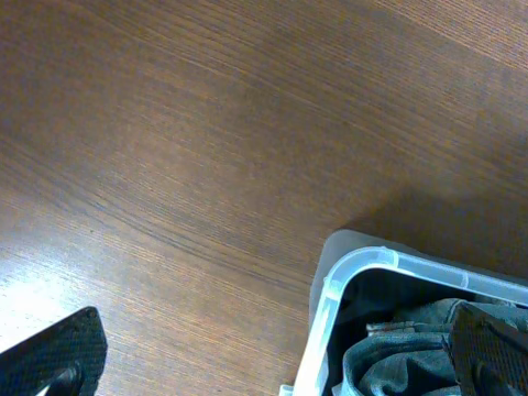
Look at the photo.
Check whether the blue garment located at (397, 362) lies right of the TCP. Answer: yes
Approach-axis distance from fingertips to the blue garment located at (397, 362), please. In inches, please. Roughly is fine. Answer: 3
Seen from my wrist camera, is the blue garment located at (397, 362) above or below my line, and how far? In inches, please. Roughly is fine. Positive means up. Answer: -4
